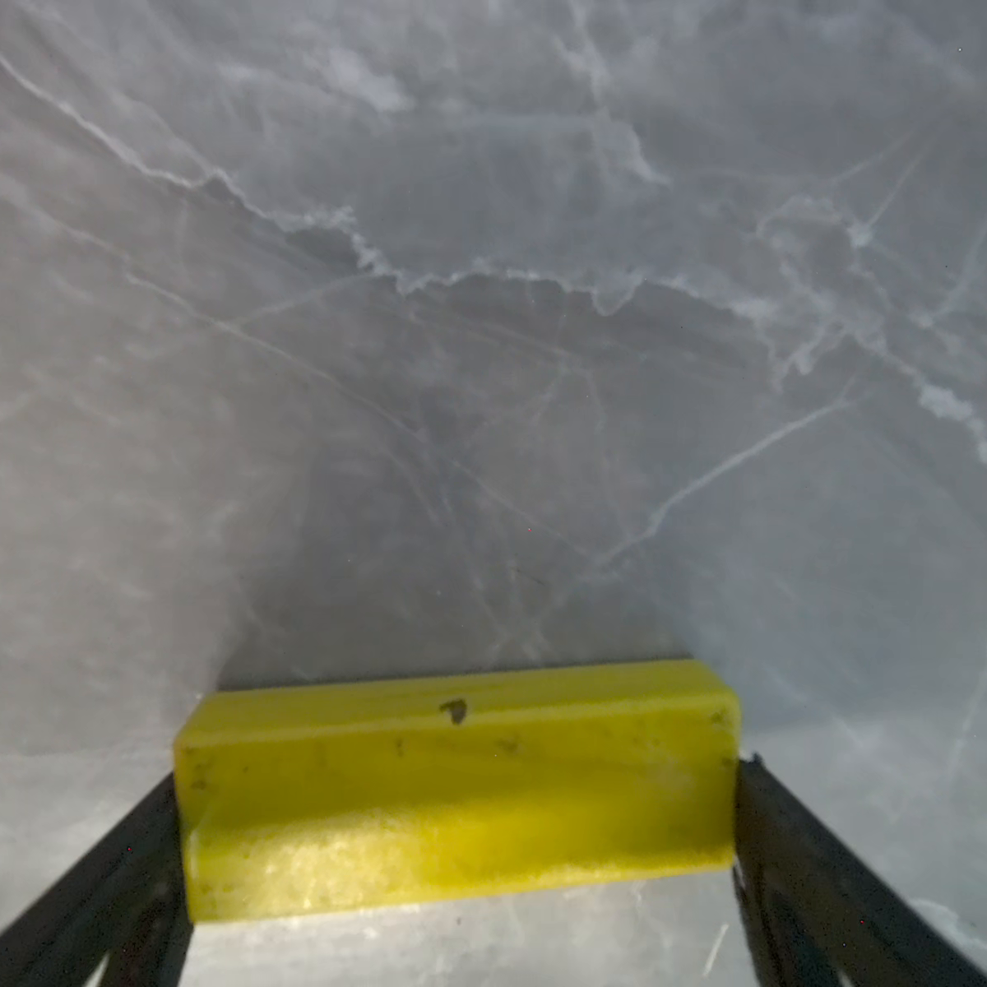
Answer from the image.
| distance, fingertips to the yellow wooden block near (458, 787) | 1.3 cm |
